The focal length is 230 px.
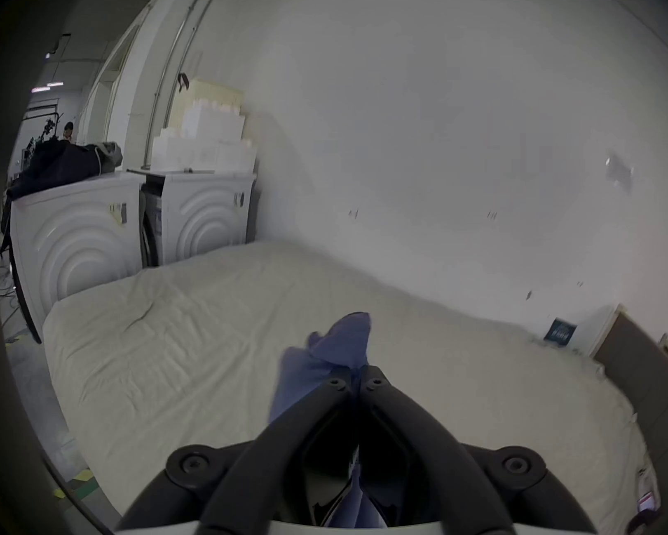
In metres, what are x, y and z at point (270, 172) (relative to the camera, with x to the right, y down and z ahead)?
(-0.393, -0.567, 1.307)

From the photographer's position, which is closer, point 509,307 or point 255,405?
point 255,405

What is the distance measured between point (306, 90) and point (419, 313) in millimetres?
1295

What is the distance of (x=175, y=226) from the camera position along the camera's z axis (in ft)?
2.839

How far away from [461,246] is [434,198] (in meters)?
0.258

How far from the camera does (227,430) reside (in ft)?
1.082

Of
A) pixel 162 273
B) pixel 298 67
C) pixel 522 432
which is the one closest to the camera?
pixel 522 432

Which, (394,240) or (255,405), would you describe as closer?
(255,405)

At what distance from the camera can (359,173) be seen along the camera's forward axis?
1.086m

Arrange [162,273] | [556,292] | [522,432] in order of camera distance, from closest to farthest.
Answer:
1. [522,432]
2. [162,273]
3. [556,292]

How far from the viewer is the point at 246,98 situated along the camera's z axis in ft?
4.081

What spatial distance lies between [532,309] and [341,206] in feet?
3.687

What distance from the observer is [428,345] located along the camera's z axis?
68.8cm

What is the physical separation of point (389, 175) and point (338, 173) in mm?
267

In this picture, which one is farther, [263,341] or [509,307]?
[509,307]

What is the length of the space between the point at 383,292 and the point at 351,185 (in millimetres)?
552

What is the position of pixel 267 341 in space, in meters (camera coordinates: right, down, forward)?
(-0.173, 0.189, 0.572)

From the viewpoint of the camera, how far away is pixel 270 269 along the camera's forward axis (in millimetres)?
947

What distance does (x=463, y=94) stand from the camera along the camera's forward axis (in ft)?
2.489

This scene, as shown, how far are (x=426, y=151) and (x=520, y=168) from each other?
1.469 ft

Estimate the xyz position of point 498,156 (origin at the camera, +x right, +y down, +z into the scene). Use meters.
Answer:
(0.718, -0.496, 0.782)

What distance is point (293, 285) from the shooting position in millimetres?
873

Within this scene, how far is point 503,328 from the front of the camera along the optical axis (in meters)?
0.870
